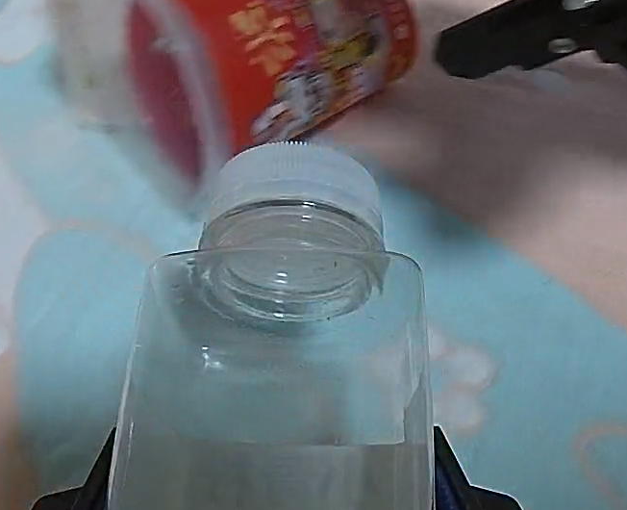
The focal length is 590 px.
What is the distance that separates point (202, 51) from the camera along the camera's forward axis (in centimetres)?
17.6

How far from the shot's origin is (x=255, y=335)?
0.102m

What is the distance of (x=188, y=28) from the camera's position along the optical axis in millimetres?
175

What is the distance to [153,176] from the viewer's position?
245mm

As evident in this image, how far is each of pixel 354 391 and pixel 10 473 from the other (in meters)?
0.132

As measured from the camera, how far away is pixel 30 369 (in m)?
0.189

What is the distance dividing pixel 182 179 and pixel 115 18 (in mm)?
74

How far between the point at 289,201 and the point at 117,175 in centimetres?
15.5

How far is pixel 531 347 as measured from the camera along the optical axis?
0.589ft

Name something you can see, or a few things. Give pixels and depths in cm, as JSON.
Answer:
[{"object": "red printed can", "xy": [272, 52], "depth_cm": 19.0}, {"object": "white can", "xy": [105, 15], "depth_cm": 21.8}]

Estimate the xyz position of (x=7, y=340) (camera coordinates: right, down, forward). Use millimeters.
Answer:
(-113, 31, 198)

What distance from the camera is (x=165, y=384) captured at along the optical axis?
0.315 feet

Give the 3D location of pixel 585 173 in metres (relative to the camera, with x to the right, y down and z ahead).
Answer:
(0.112, -0.034, 0.226)

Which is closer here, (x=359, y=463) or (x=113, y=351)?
(x=359, y=463)

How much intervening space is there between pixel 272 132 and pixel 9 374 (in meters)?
0.126

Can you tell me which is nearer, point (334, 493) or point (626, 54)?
point (334, 493)

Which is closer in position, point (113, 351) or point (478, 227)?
point (113, 351)

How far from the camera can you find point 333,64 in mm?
206
